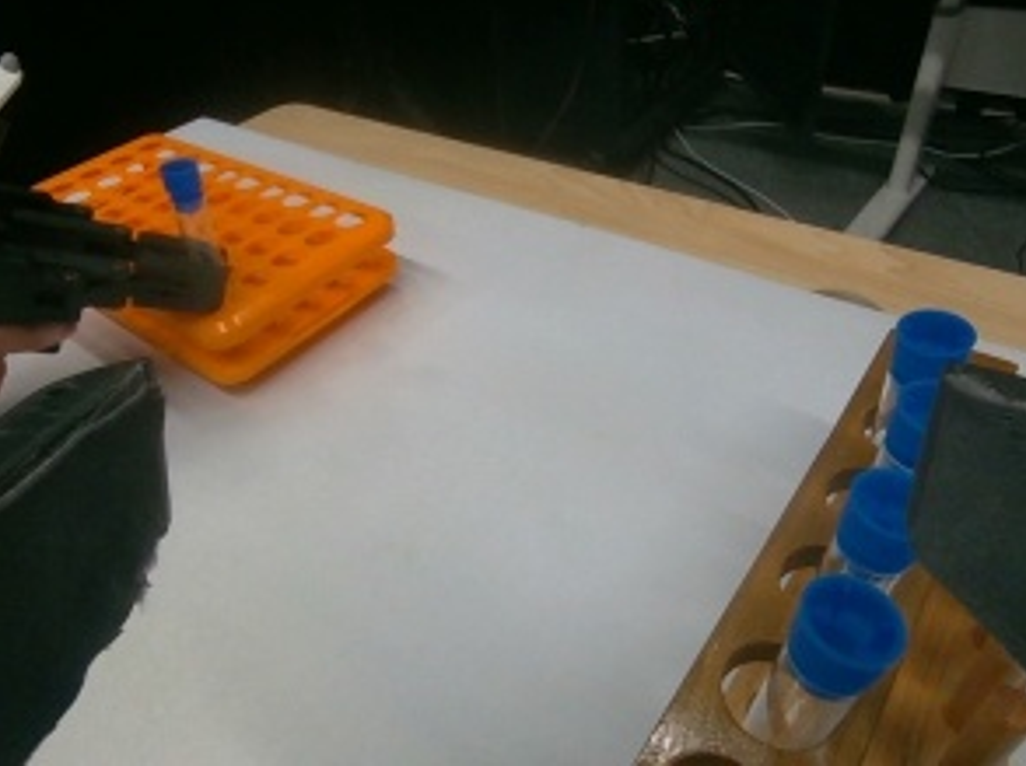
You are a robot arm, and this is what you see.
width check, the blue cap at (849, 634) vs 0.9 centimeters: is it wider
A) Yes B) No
A) Yes
